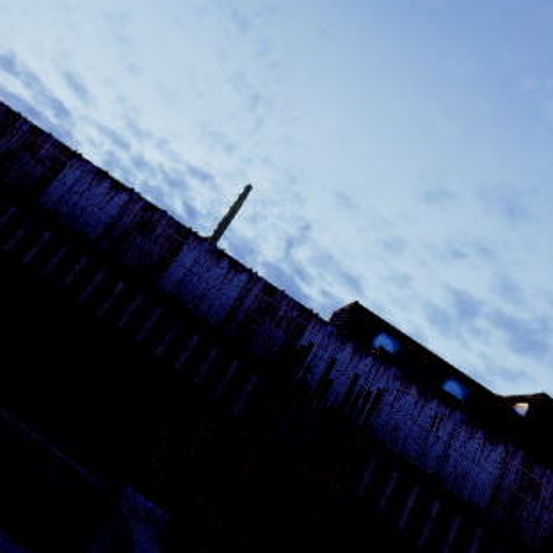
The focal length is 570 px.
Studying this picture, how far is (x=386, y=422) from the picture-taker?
1600 cm

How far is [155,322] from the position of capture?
41.3 ft

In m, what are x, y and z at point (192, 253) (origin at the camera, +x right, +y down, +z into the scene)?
(-2.33, -0.67, 15.64)

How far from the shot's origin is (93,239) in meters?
15.0

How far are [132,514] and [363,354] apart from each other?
10.0 meters

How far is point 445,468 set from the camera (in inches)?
636

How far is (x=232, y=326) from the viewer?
15492 millimetres

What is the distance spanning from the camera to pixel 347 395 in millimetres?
3267

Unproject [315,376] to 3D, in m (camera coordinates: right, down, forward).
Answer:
(0.94, 2.47, 15.78)

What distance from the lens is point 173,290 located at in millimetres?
15294

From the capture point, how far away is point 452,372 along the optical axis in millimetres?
22266

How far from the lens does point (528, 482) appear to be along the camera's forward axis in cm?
1662

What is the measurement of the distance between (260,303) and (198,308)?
171cm

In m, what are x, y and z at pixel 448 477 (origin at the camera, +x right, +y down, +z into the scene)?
(4.23, 4.87, 16.11)
